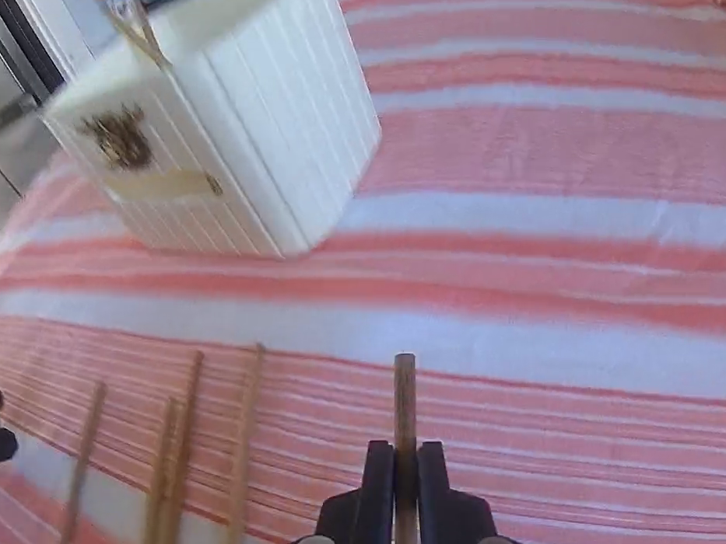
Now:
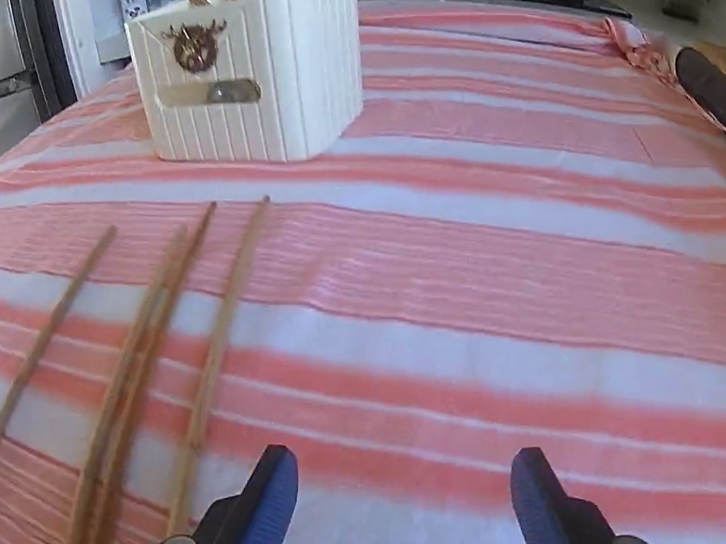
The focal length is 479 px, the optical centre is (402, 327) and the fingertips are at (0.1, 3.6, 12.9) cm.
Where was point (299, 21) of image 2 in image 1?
[237, 82]
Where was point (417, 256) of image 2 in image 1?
[455, 458]
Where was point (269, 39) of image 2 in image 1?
[202, 121]
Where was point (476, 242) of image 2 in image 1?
[536, 422]
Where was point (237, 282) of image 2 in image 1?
[239, 503]
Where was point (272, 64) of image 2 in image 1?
[219, 150]
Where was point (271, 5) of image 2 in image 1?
[188, 75]
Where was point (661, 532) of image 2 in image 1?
out of view
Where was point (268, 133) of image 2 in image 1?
[249, 227]
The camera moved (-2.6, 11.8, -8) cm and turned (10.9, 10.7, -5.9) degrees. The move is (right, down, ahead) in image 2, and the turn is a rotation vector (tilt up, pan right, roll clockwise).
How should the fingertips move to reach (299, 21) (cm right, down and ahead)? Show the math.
In image 1: (237, 82)
Lens distortion: too large to triangulate
Depth by eye ~ 25.1 cm
Right of the camera ~ -6.5 cm
Down from the camera ~ -19.3 cm
From the fingertips = (right, down, depth) - fingertips = (-6.5, -19.3, 25.1) - (0.1, 3.6, 12.9) = (-6.6, -22.9, 12.2) cm
Would the fingertips close on that exact spot? no
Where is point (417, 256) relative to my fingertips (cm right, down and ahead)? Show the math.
In image 1: (455, 458)
Lens distortion: small
Without the rotation = (455, 458) rotated by (-10.9, -10.7, 5.9) degrees = (346, 563)
Shift in y = 563 - 256 = 307 px
Pixels from centre = 563 - 327 = 236 px
Depth = (focal length * move down - pixels from centre * move ahead) / shift = (479 * 11.8 - 236 * (-8)) / 307 = (5652.2 - (-1888)) / 307 = 7540.2 / 307 = 24.6 cm
Right of the camera = (x - centre x) * depth / focal length = (417 - 402) * 24.6 / 479 = 0.8 cm
Down from the camera = (y - centre y) * depth / focal length = (256 - 327) * 24.6 / 479 = -3.6 cm
From the fingertips = (right, down, depth) - fingertips = (0.8, -3.6, 24.6) - (0.1, 3.6, 12.9) = (0.7, -7.2, 11.7) cm
Would the fingertips close on that exact spot? no
